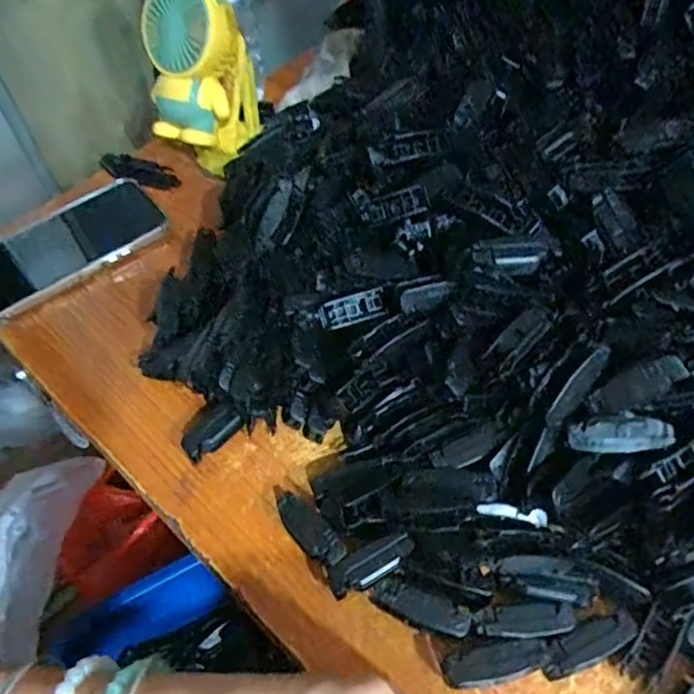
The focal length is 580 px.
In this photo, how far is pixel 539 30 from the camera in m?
0.48

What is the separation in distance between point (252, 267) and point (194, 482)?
5.70 inches

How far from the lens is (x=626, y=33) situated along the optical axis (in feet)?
1.58

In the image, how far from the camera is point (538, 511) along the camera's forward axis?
0.31m

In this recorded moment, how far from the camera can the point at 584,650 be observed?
0.27 m

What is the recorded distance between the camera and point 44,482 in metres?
0.87

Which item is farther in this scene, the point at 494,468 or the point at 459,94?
the point at 459,94

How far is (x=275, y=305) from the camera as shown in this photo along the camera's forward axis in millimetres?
365

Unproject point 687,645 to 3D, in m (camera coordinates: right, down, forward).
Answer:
(0.161, 0.142, 0.274)

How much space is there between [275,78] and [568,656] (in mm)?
592

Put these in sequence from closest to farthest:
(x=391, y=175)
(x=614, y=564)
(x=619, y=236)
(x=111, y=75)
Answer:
(x=614, y=564), (x=619, y=236), (x=391, y=175), (x=111, y=75)

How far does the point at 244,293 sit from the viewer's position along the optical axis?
38.6 centimetres

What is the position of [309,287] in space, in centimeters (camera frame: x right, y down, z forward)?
(-2.3, -3.5, 35.6)

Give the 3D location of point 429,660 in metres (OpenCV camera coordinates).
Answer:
(0.041, 0.157, 0.287)

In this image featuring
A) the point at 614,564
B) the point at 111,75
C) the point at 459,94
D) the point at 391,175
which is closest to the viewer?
the point at 614,564

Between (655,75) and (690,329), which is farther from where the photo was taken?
(655,75)

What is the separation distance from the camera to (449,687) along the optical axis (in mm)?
276

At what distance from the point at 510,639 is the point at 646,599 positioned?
0.07 m

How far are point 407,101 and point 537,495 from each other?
0.976 feet

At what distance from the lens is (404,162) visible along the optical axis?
388 mm

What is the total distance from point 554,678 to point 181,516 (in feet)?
0.71

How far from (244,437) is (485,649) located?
0.596ft

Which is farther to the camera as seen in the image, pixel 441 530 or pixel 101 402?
pixel 101 402
